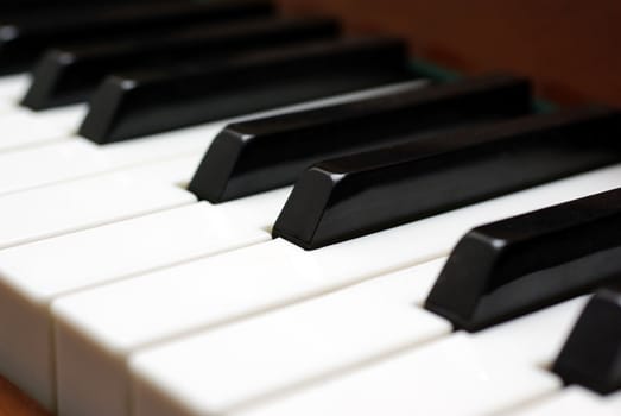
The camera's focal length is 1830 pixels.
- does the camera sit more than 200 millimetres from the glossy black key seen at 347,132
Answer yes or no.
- Yes
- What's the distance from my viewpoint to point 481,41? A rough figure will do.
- Along the camera's viewing axis, point 481,41 is 392 millimetres out.
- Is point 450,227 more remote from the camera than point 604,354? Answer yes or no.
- Yes
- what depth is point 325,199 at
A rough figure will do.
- In this image, the depth of point 325,199 is roughly 308 millimetres.
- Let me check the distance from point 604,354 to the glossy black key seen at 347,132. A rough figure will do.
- The Euclidean distance from point 604,354 to the glossy black key seen at 347,132 measures 97 millimetres.
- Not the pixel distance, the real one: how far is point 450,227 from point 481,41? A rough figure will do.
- The actual distance between point 450,227 and point 481,41 is close to 86 millimetres.
